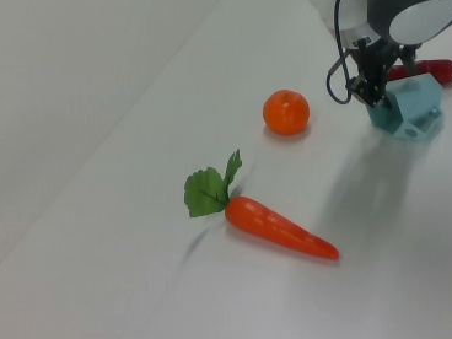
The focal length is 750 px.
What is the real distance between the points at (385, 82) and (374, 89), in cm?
3.3
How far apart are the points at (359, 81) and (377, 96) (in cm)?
5.6
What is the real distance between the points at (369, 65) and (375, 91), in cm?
7.7
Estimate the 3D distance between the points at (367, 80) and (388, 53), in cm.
8.6
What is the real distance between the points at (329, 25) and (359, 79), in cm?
12.3
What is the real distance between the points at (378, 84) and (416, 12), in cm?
27.5
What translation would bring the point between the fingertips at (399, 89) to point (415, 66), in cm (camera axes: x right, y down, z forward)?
2.1, -3.3, -1.8
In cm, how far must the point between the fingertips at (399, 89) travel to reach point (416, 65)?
4.5
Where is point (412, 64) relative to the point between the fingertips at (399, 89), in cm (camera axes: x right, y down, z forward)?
1.3, -3.6, -2.7
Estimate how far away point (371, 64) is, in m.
1.07
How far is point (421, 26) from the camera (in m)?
0.87
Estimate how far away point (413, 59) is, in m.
1.15
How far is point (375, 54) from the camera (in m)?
1.05
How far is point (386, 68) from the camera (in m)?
1.10
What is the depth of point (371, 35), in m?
1.01
